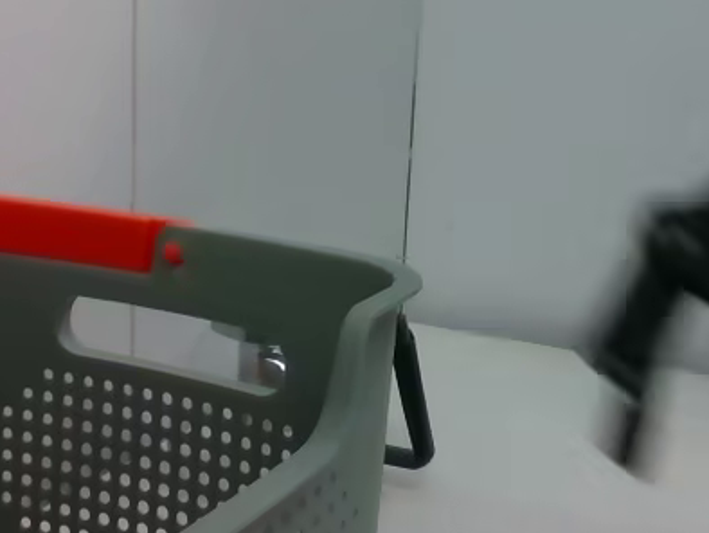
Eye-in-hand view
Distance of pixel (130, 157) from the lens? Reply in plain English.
Pixel (130, 157) sits 65 cm from the camera.

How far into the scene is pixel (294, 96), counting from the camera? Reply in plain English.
The camera sees pixel (294, 96) at a depth of 82 cm.

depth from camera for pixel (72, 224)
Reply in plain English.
From the lens, pixel (72, 224) is about 47 cm away.

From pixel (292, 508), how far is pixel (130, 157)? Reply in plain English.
The segment joining pixel (292, 508) and pixel (130, 157) has a length of 38 cm.

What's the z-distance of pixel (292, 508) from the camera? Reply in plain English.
Along the camera's viewing axis, pixel (292, 508) is 31 cm out.

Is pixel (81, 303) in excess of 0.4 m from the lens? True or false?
true

